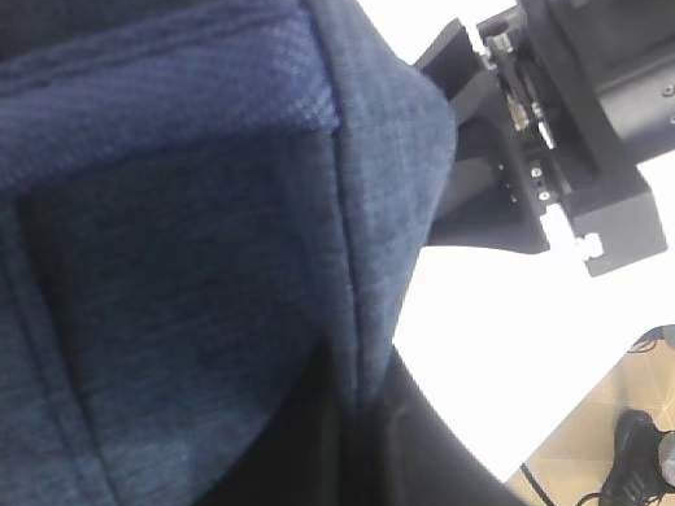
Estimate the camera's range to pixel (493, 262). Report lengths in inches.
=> 14.1 in.
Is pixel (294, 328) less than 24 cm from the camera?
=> Yes.
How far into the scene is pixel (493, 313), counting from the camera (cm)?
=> 36.3 cm.
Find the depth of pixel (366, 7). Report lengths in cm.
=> 29.2 cm.
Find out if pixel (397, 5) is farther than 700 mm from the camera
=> No.
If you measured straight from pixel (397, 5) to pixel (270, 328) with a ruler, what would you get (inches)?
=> 9.3 in.
